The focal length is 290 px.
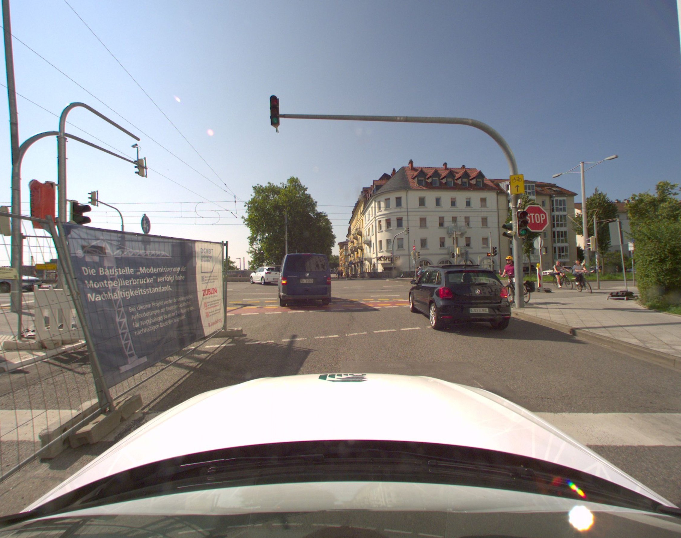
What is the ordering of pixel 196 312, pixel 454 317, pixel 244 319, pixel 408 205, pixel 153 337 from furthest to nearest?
pixel 408 205 > pixel 244 319 > pixel 454 317 > pixel 196 312 > pixel 153 337

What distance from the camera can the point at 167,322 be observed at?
4.12 metres

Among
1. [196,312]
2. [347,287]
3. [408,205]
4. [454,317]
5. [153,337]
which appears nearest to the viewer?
[153,337]

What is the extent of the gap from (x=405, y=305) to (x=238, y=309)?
19.5ft

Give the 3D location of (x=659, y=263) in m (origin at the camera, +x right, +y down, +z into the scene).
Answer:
(9.21, -0.16, 8.49)

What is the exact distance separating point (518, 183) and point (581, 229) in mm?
37023

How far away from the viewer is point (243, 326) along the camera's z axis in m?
7.13

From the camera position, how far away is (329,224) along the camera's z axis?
187 ft

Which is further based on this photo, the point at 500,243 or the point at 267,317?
the point at 500,243

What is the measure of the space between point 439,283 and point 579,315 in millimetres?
4324

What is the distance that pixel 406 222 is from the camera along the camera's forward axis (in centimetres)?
4757

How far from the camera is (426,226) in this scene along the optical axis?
48.2m

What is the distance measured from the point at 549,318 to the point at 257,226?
135ft

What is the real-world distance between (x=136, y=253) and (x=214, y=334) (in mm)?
2819

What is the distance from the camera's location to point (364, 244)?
6726cm

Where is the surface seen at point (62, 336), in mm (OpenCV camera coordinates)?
(-5038, 1212, 5265)

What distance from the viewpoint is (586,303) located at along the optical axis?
33.0ft

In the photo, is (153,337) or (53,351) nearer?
(153,337)

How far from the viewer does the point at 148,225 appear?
948 centimetres

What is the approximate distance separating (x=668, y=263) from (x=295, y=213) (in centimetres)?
3965

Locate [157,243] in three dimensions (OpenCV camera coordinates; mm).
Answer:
(-2650, -369, 4176)

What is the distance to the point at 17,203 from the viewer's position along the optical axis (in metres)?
8.71

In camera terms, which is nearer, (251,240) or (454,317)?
(454,317)
